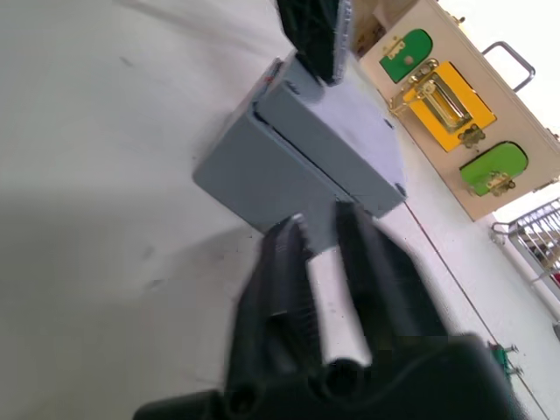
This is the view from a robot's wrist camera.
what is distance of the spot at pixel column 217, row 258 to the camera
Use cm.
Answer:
12 centimeters
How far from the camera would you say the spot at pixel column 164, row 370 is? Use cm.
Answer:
9 centimeters
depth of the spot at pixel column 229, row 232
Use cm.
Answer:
13 centimeters
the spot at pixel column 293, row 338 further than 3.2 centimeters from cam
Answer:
yes
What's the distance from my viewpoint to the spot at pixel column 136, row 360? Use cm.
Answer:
9 centimeters
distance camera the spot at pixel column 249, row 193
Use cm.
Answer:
14 centimeters
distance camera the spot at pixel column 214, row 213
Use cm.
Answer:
13 centimeters
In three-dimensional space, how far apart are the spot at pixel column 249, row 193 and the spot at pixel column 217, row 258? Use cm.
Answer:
3 centimeters
